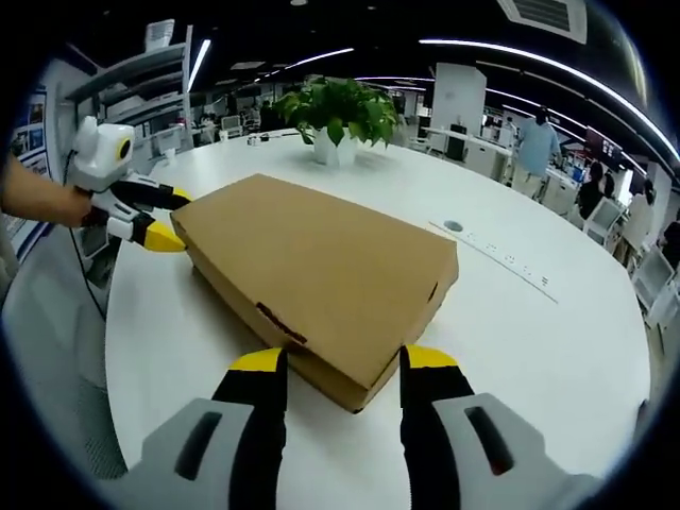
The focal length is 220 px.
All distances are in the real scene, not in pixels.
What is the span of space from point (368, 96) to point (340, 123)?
13.6cm

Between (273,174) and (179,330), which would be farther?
(273,174)

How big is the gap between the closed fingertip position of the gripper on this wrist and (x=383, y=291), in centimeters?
3.4

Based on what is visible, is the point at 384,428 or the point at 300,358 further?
the point at 384,428

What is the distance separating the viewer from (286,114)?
1.870 feet

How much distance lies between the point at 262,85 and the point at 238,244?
722.6 cm

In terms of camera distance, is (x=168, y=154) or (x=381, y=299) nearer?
(x=381, y=299)

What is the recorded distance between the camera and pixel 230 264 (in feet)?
0.48

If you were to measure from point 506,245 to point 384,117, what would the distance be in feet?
1.53

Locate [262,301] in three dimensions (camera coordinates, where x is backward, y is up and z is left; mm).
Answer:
(-122, -29, 45)

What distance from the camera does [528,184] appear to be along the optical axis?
1.75 metres

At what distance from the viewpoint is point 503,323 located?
0.697 ft

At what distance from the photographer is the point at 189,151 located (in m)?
1.16

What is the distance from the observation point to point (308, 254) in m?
0.16

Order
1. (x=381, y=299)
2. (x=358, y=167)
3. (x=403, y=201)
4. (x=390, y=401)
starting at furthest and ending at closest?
1. (x=358, y=167)
2. (x=403, y=201)
3. (x=390, y=401)
4. (x=381, y=299)

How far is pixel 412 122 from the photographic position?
15.428 feet

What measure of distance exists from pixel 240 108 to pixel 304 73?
2.12 m

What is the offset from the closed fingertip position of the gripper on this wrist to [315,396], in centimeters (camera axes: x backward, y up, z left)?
(-3.0, -6.7, 3.3)

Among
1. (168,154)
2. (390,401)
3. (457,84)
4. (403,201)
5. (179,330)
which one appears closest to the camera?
(390,401)

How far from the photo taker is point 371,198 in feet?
1.55

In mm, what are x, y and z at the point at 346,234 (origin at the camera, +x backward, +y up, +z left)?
(-176, 13, -5)

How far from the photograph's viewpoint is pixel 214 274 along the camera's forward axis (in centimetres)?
16.0

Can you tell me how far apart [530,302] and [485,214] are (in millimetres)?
281

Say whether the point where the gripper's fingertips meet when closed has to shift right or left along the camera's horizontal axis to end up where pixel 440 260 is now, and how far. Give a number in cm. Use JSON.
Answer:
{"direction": "right", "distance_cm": 6.2}

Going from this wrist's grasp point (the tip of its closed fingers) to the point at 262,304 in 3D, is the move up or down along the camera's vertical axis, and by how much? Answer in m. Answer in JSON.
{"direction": "up", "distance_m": 0.025}

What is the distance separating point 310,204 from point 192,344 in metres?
0.20

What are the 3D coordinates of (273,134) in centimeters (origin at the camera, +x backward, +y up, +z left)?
(-134.3, 80.1, 46.5)
